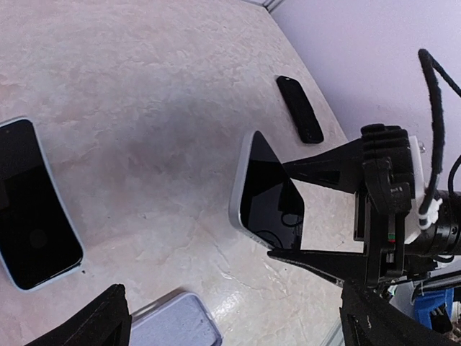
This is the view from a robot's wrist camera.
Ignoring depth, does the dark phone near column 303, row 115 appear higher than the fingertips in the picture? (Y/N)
Y.
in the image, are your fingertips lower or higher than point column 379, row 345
Higher.
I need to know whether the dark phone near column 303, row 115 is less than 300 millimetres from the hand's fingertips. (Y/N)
N.
